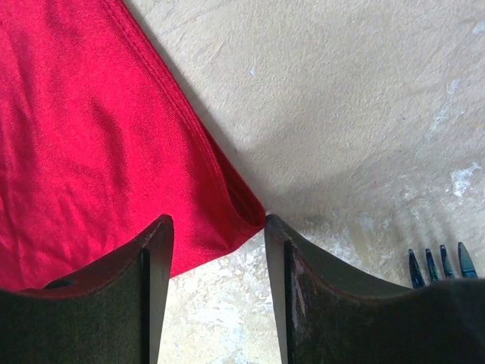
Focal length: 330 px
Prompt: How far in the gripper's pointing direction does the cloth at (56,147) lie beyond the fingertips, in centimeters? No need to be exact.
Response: 5cm

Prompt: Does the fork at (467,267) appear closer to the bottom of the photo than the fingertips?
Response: yes

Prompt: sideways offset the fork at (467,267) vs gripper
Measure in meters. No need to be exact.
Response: right: 0.10m

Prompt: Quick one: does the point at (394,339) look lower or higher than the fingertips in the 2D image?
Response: lower

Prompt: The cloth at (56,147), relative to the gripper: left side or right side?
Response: left

